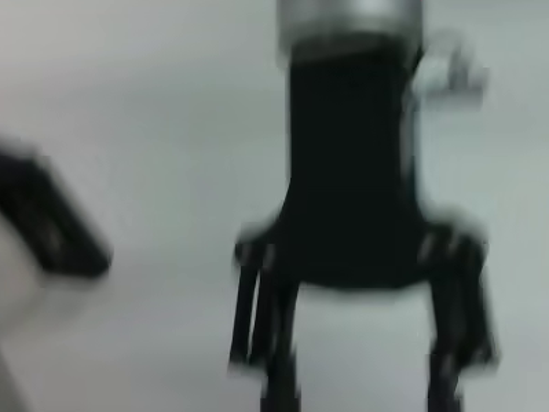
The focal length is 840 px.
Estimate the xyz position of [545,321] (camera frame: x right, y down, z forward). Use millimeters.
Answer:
(148, 63, 454)

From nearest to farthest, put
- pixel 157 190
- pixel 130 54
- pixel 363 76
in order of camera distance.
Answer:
pixel 363 76 < pixel 157 190 < pixel 130 54

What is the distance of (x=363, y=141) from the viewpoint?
310mm

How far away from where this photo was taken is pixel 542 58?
0.639 metres

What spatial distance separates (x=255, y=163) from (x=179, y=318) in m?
0.140

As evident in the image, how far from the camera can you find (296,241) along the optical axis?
1.034 ft

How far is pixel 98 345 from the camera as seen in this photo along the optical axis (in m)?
0.469

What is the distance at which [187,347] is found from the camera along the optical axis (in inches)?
18.19

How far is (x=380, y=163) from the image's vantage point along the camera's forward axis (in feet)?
1.012

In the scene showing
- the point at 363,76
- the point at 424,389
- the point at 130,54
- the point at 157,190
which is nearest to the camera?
the point at 363,76

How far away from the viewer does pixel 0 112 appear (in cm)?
64.1

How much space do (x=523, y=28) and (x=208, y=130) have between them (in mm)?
269

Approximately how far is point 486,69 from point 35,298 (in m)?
0.366

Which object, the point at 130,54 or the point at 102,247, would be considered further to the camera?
the point at 130,54

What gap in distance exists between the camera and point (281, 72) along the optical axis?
0.648 m

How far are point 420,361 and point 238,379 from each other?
97 millimetres

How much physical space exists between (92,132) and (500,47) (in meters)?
0.318

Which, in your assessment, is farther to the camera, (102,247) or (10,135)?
(10,135)

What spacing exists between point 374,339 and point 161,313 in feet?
0.403

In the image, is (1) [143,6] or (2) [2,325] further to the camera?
(1) [143,6]

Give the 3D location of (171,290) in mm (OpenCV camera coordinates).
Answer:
(-61, 50, 494)

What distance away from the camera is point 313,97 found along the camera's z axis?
31.6 centimetres

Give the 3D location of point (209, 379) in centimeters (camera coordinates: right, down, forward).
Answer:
(-3.4, 9.2, 44.5)
